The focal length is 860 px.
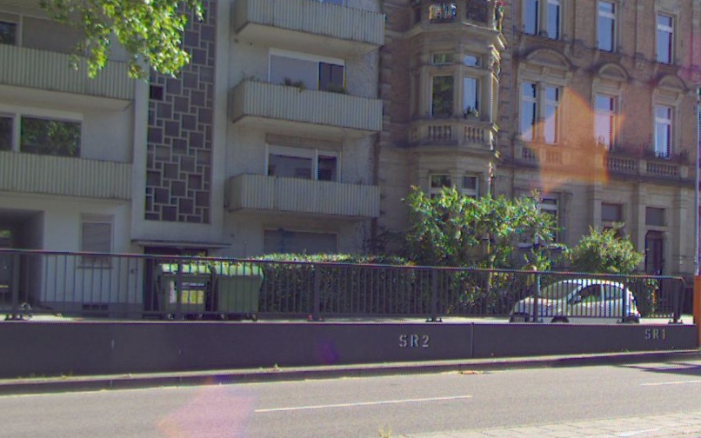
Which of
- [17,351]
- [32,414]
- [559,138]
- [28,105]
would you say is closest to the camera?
[32,414]

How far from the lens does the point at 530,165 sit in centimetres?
3286

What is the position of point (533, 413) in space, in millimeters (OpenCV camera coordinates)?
(1892, 1922, 8619)

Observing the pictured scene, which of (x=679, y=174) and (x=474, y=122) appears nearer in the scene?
(x=474, y=122)

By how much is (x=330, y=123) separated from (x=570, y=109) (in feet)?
36.1

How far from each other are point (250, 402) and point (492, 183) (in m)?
23.0

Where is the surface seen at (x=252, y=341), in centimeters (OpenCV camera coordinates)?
(-158, 193, 1421)

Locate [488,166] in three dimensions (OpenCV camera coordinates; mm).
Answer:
(4962, -1805, 30380)

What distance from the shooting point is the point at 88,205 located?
1030 inches

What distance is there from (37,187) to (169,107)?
15.9ft

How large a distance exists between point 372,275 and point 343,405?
16.4m

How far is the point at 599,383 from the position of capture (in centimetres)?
1163

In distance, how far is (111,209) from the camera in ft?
86.8

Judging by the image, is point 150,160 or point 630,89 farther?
point 630,89

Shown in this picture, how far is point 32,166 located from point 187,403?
1592cm

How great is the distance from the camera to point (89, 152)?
26180mm

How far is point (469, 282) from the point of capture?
28.0m

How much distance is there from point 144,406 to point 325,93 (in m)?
19.0

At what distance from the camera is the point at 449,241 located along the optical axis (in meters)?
28.0

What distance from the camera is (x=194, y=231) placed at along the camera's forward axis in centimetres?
2717

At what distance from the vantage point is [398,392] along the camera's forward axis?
1082 centimetres

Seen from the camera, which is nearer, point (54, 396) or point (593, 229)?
point (54, 396)

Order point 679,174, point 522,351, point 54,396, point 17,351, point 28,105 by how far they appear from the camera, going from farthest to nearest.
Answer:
point 679,174, point 28,105, point 522,351, point 17,351, point 54,396
